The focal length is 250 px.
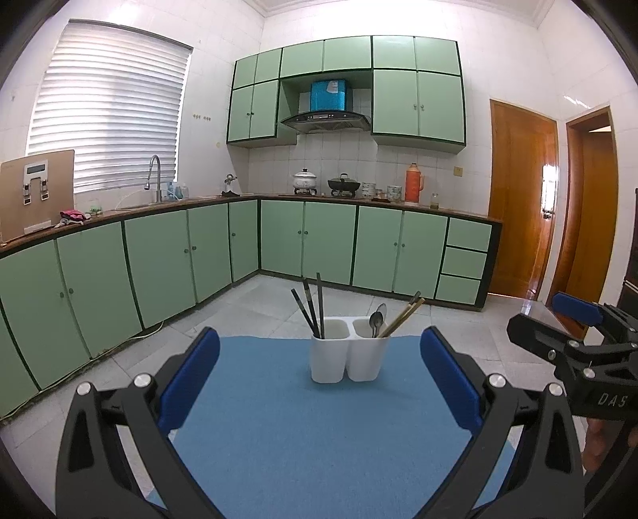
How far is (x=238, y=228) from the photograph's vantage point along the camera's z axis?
6.594 feet

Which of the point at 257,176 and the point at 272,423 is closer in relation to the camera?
the point at 272,423

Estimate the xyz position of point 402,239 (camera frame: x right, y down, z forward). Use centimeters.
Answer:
(64.0, -18.5, 184.9)

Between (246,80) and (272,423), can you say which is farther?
(246,80)

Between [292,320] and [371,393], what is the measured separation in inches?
48.60

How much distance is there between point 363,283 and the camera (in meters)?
2.073

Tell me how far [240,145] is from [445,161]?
2.210 m

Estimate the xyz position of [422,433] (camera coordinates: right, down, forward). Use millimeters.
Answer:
(178, 299, 327)

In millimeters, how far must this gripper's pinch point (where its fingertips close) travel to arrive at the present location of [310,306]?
283

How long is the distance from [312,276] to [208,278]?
36.53 inches

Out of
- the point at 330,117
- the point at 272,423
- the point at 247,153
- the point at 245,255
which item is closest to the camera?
the point at 272,423

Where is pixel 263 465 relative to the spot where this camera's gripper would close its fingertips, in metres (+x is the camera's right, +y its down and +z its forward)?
(-0.085, 0.269, 0.137)

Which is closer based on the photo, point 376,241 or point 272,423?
point 272,423

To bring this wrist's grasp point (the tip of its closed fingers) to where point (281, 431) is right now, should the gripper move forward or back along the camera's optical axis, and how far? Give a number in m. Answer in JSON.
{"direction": "forward", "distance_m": 0.208}

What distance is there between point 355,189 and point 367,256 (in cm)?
64.5

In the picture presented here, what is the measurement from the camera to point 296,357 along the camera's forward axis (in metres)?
0.539

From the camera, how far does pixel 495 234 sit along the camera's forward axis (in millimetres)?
1551

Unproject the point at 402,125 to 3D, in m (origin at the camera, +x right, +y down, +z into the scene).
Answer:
(0.656, -1.105, 1.676)

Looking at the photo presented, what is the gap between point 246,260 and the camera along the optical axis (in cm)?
219.0

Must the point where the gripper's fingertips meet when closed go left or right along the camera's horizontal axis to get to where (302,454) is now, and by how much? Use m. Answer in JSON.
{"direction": "left", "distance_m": 0.027}

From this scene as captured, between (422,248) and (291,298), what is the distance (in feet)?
3.659

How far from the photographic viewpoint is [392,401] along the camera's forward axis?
0.409 m

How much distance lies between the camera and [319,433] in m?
0.340

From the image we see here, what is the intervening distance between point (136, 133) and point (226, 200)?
99.1 cm

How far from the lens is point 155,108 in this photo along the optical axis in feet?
4.509

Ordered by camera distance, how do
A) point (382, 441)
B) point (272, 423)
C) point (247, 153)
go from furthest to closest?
1. point (247, 153)
2. point (272, 423)
3. point (382, 441)

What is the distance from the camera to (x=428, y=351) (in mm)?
102
